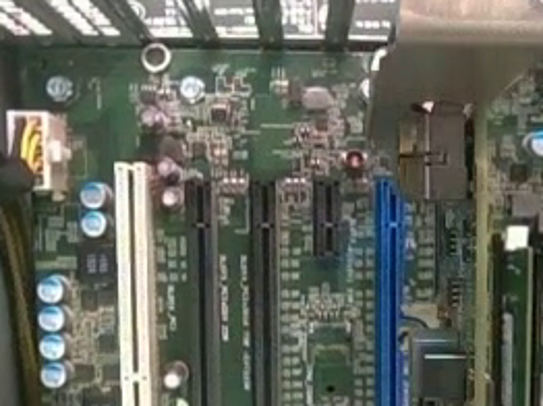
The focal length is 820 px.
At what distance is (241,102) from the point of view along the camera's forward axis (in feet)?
0.906

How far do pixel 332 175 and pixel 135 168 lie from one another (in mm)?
63

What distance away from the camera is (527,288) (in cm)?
23.9

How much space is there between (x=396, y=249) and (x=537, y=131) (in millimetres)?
63

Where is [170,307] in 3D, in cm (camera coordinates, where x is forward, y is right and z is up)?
(27.2, -3.3, -3.5)

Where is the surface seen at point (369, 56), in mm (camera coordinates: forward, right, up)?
(275, 33, 48)

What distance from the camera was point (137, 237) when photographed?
0.861ft

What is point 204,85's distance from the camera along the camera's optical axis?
0.276 m

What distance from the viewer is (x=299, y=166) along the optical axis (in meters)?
0.274

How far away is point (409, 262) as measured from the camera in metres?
0.269

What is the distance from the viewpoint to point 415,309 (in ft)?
0.881

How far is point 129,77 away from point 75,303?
0.246ft

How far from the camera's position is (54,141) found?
0.258 metres

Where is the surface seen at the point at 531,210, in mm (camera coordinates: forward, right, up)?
(266, 87, -2)

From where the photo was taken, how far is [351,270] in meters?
0.271

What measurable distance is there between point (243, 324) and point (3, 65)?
11.0 cm

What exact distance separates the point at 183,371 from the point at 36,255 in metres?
0.060

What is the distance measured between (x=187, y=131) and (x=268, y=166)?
1.11 inches
